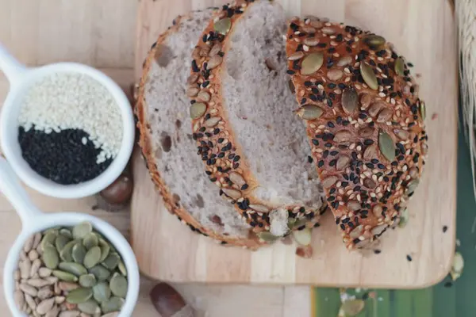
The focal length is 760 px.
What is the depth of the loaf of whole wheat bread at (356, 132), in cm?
38.2
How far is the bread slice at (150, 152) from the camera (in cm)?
41.8
